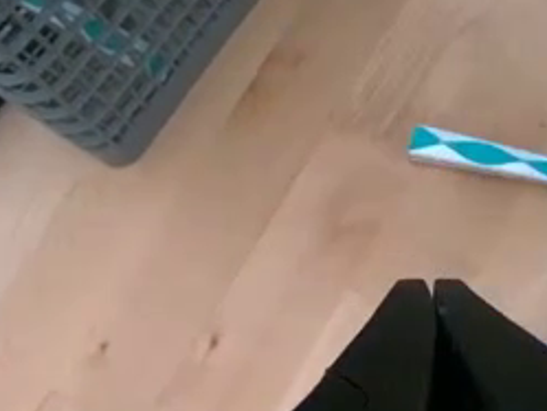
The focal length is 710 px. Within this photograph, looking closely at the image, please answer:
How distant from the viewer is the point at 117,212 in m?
0.349

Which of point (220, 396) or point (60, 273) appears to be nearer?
point (220, 396)

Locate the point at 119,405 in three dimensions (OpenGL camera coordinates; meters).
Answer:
(-0.065, -0.086, -0.318)

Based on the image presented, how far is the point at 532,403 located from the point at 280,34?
1.023 feet

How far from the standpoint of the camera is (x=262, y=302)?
0.315 metres

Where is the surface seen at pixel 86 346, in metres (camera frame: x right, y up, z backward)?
(-0.082, -0.063, -0.331)

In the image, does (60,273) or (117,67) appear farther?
(60,273)

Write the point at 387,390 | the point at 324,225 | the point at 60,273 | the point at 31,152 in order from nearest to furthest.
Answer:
1. the point at 387,390
2. the point at 324,225
3. the point at 60,273
4. the point at 31,152

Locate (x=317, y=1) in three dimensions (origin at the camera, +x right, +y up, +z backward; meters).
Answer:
(0.023, 0.103, -0.359)

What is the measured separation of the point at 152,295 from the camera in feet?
1.083

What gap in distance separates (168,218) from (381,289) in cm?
10.6

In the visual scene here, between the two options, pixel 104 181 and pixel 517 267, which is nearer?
pixel 517 267

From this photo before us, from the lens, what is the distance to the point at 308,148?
33.4cm

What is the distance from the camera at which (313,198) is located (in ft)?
1.066

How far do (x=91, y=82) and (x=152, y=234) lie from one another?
77mm

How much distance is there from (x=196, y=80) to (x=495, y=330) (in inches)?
11.45

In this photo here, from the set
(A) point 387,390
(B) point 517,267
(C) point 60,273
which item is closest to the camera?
(A) point 387,390

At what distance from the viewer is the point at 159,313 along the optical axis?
326 mm

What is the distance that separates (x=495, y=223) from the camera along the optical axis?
29.9cm

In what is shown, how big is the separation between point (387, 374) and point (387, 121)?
0.265m

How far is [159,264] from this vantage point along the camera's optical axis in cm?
33.4

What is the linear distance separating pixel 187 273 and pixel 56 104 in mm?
91

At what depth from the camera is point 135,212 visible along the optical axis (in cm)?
34.6
